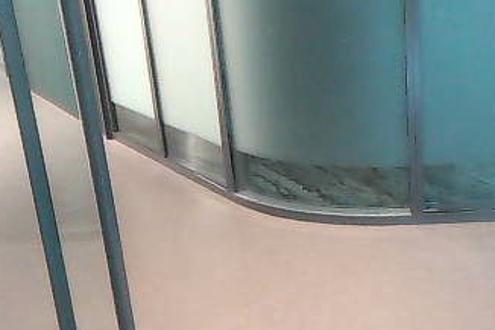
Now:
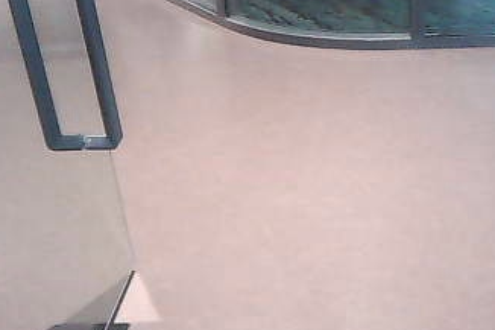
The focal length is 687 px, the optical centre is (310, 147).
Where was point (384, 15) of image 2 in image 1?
[385, 186]
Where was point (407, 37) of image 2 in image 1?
[408, 213]
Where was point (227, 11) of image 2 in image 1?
[236, 186]
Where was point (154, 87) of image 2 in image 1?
[165, 269]
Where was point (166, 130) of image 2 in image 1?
[177, 317]
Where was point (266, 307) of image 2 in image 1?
out of view
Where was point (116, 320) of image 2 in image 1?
out of view
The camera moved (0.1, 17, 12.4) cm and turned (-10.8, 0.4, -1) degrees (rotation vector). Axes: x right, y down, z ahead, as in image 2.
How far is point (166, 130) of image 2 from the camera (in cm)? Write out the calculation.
Match in image 1: (177, 317)
Lens distortion: small
With the camera's turn undone = (177, 317) rotated by (10.8, -0.4, 1) degrees = (174, 182)
Shift in y = 182 - 130 = 52 px
Pixels from centre = 182 - 147 = 35 px
Depth = (focal length × move down - pixels from centre × move ahead) / shift = (687 × 17 - 35 × 12.4) / 52 = (11679 - 434) / 52 = 11245 / 52 = 216.2 cm
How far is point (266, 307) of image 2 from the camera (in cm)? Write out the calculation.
Match in image 1: out of view, so can't triangulate
Depth ≈ 139.8 cm
